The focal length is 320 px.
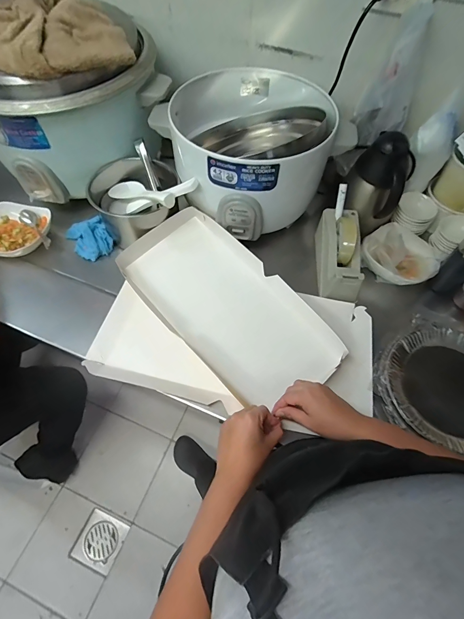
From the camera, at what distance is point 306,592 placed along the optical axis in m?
0.182

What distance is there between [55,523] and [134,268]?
108.8 cm

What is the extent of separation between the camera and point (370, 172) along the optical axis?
2.253 feet

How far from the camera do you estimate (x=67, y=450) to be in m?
1.093

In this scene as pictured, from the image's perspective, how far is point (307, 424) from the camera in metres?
0.476

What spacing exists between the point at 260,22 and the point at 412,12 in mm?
310

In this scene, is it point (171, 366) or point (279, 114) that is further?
point (279, 114)

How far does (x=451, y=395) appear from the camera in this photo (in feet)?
1.826

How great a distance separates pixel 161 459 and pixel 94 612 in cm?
48.7

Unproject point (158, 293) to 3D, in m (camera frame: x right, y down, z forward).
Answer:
(-0.155, -0.033, 0.670)

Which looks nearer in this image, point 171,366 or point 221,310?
point 171,366

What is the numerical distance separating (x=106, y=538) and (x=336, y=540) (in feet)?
4.178

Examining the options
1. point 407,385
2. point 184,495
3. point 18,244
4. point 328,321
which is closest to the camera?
point 407,385

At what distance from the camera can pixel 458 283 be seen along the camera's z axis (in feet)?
2.165

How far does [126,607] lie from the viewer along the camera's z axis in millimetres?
1053

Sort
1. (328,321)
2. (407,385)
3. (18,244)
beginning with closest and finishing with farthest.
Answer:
1. (407,385)
2. (328,321)
3. (18,244)

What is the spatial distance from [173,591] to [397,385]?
456 millimetres

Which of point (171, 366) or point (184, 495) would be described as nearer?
point (171, 366)

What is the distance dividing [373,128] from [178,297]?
0.570 meters

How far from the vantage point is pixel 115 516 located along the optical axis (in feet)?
3.872

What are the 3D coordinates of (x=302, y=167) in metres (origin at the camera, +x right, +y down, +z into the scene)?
(0.139, -0.279, 0.625)

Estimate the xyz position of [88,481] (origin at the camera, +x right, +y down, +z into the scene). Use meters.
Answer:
(-0.553, 0.664, 1.221)

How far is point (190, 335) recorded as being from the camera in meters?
0.635
